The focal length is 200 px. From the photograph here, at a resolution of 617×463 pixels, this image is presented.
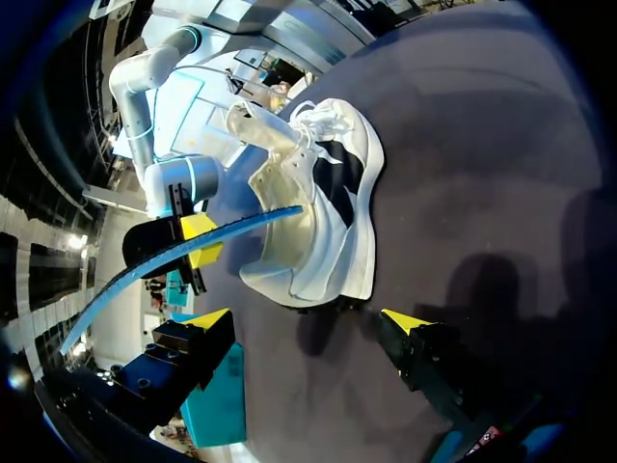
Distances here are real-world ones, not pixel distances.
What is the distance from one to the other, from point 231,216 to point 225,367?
436 mm

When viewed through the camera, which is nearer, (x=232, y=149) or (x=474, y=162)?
(x=474, y=162)

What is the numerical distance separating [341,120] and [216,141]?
12.345 ft

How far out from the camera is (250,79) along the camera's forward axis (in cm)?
223.1

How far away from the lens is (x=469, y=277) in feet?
0.42

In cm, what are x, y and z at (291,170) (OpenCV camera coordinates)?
(-1.3, -5.5, 16.5)

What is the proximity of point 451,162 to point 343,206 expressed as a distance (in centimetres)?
12.2

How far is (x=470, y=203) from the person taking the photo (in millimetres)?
136

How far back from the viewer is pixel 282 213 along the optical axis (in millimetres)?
142

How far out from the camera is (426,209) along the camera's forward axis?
0.563 ft

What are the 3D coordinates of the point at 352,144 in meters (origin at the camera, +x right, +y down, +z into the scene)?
(0.050, -0.102, 0.206)

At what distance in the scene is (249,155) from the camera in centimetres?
64.1

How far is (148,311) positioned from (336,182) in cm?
711.1

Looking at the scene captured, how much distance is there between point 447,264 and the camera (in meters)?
0.14

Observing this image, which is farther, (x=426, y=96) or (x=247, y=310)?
(x=247, y=310)

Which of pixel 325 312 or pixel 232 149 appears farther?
pixel 232 149

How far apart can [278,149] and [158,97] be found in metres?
2.98

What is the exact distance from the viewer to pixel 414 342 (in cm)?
6.1

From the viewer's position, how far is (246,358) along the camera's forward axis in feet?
1.20

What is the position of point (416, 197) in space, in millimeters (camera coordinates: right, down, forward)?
(111, -39, 182)

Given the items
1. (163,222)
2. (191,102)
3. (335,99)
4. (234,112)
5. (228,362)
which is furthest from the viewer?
(191,102)

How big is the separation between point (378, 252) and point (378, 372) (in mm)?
129

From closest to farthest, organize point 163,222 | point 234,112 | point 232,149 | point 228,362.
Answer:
point 234,112, point 163,222, point 228,362, point 232,149
